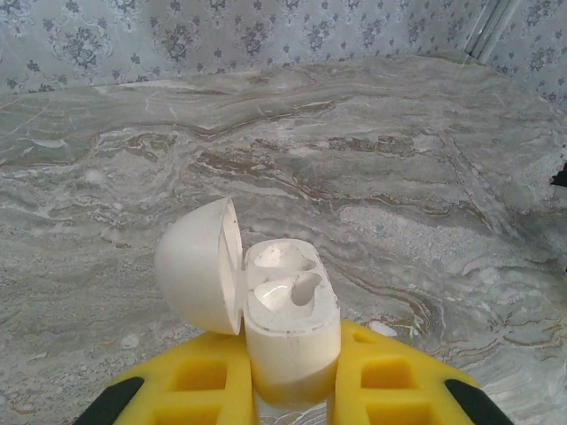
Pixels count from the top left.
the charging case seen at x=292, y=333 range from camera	6 cm
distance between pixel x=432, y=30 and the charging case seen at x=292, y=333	78 cm
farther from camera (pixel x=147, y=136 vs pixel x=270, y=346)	Pixel x=147, y=136
